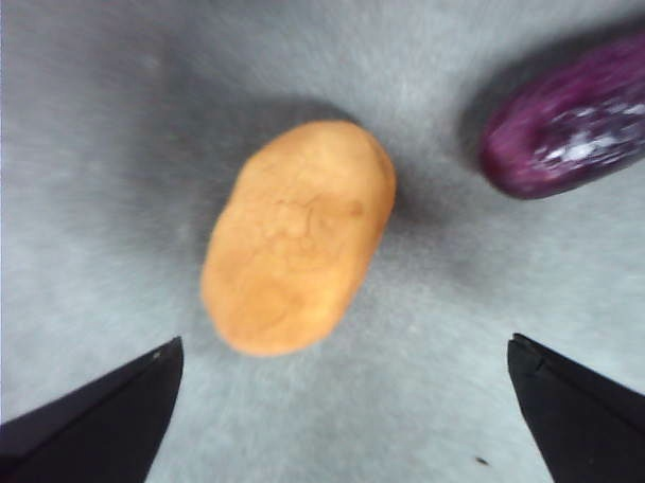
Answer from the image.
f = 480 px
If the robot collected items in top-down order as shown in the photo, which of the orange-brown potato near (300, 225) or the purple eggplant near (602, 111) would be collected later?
The orange-brown potato.
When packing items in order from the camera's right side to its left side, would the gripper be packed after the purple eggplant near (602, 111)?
Yes.
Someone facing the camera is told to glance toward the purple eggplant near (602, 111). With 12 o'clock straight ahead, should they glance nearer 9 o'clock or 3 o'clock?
9 o'clock.
